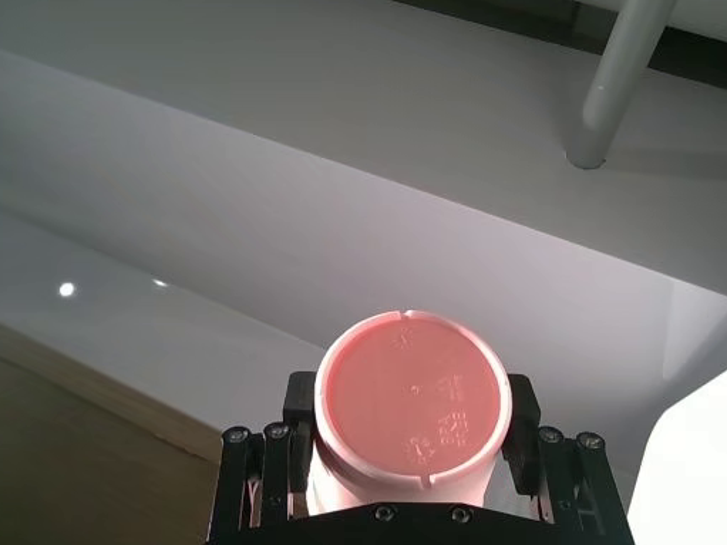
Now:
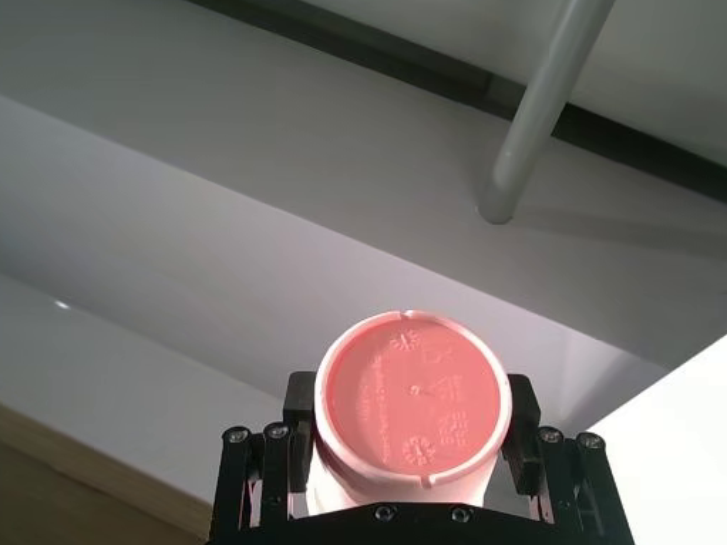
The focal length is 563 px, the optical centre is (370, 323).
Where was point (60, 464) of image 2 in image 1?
[165, 431]
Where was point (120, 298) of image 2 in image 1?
[209, 272]
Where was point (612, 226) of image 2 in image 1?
[723, 162]
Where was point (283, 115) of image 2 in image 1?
[355, 74]
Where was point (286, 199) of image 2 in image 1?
[361, 160]
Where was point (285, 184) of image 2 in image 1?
[359, 144]
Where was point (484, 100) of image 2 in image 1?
[570, 35]
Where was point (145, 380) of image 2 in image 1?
[237, 351]
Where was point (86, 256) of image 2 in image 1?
[175, 233]
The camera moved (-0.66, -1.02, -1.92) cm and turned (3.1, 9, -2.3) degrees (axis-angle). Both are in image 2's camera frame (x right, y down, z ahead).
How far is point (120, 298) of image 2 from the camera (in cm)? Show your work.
Match in image 1: (209, 272)
Lens distortion: small
Corrected for the turn = (209, 272) rotated by (-3.1, -9, 2.3) degrees = (111, 292)
Parallax in x = 111 - 120 = -9 px, too small to triangulate
Depth ~ 108.4 cm
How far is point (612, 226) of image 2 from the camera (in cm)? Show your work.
Match in image 1: (723, 162)
Lens distortion: small
Corrected for the turn = (723, 162) rotated by (-3.1, -9, 2.3) degrees = (611, 217)
Parallax in y = 217 - 226 = -9 px, too small to triangulate
Depth ~ 80.2 cm
